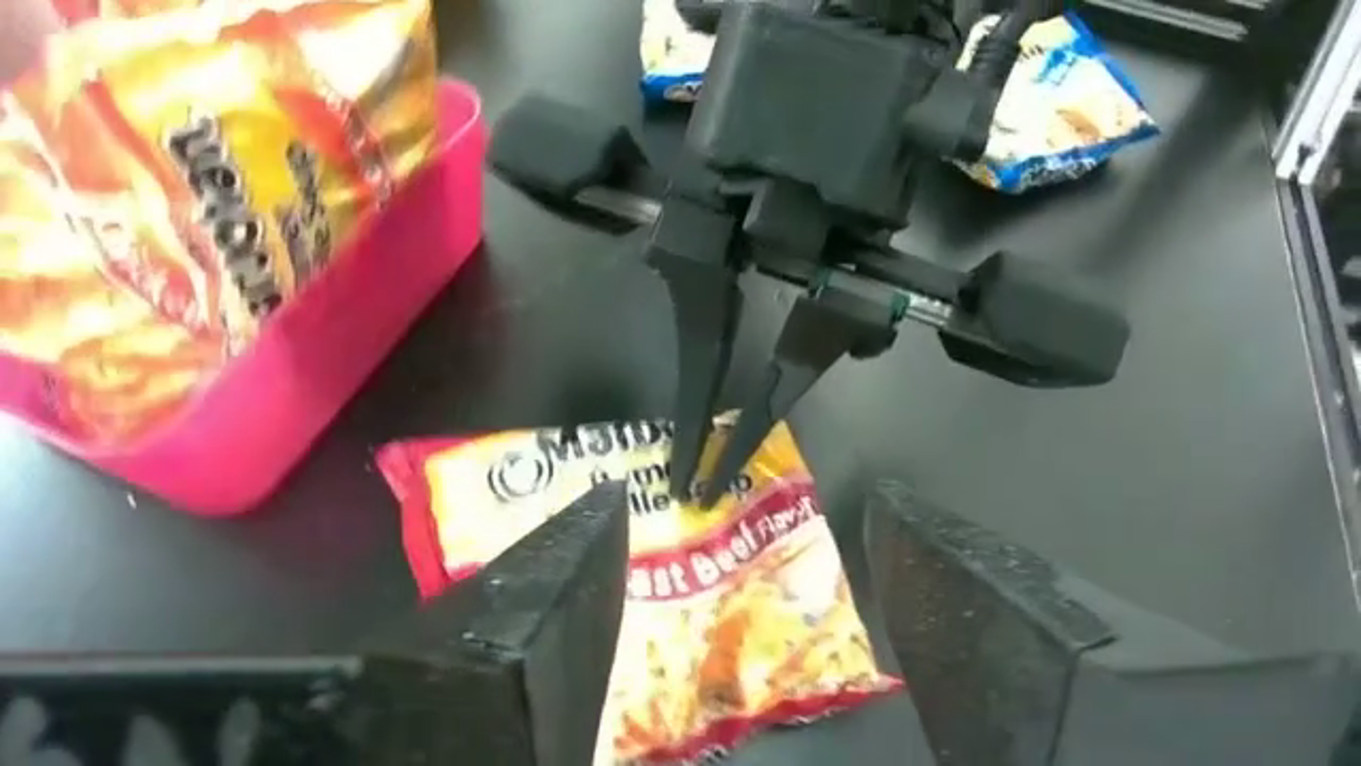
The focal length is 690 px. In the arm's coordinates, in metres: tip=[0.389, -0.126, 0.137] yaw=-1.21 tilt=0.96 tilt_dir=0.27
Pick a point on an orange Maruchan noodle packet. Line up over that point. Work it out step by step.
Orange Maruchan noodle packet: pixel (745, 656)
Where the gripper would land: (670, 681)
Gap right in the picture ≈ 0.023 m
Gap up in the picture ≈ 0.007 m
Picture right, in the arm's axes = (cos(yaw), sin(yaw)) = (cos(-1.21), sin(-1.21)) = (0.353, -0.936)
Picture up, in the arm's axes = (-sin(yaw), cos(yaw)) = (0.936, 0.353)
Move = gap right * picture right + gap up * picture up = 0.023 * (0.353, -0.936) + 0.007 * (0.936, 0.353) = (0.015, -0.019) m
Goal = tip + move = (0.389, -0.126) + (0.015, -0.019) = (0.404, -0.145) m
Length of the move = sqrt(0.015^2 + (-0.019)^2) = 0.024 m
Lined up to begin with (within 0.02 m)? 0.024 >= 0.02, so no
